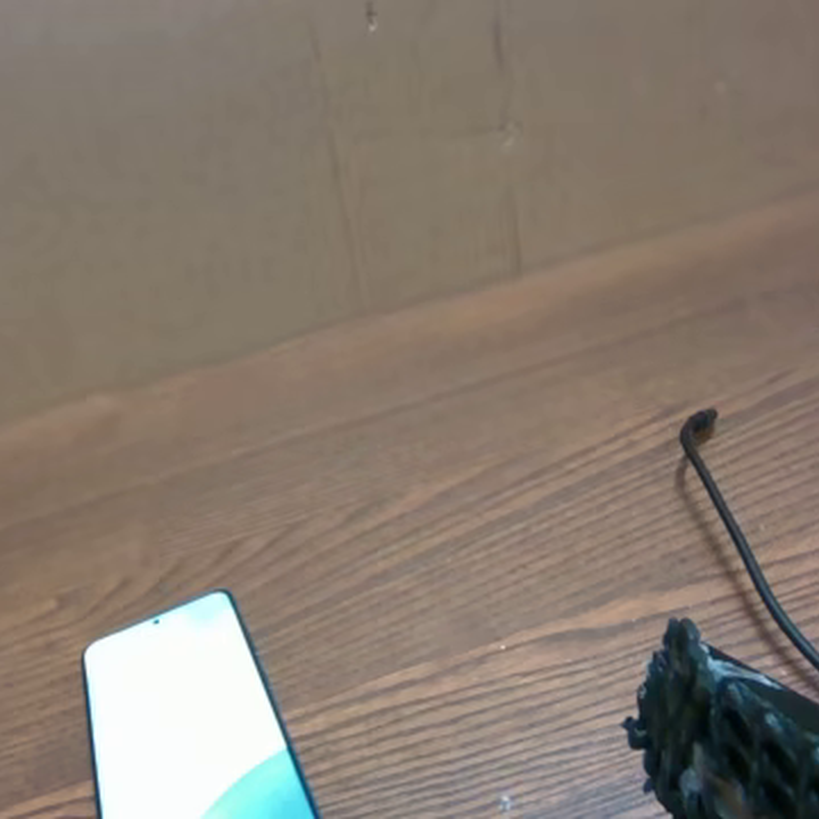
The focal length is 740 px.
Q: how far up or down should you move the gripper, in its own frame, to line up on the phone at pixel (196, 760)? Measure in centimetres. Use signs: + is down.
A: 16.7
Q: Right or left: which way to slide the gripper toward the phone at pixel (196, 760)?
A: left
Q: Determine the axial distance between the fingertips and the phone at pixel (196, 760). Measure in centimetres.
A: 12.0
